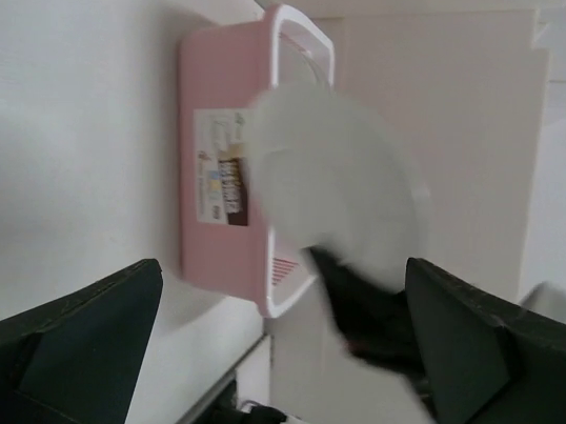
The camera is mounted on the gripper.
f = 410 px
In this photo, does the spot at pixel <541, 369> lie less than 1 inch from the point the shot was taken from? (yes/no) no
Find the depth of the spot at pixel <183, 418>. 25.6 inches
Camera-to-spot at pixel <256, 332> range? 36.5 inches
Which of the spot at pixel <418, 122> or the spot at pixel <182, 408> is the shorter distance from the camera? the spot at pixel <182, 408>
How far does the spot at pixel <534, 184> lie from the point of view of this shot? 31.3 inches
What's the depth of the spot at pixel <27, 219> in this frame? 14.3 inches
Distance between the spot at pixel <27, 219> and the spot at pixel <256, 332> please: 25.4 inches
